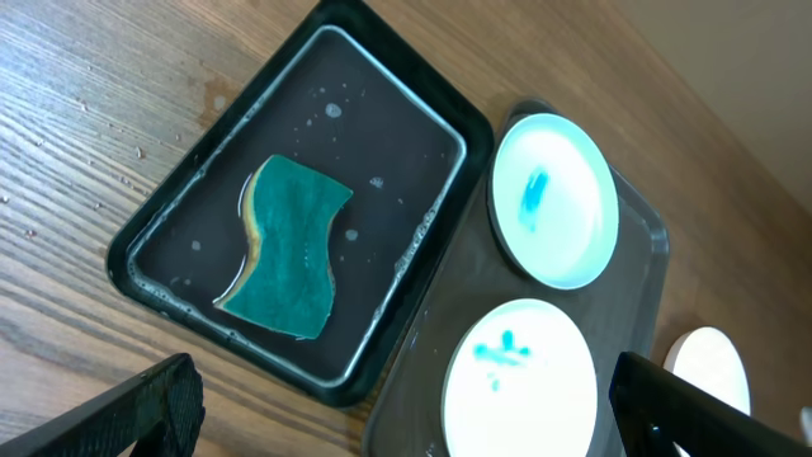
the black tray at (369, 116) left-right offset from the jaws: Left: 3.1 centimetres
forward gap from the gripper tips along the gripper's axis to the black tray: 28.4 centimetres
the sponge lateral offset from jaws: Left: 7.8 centimetres
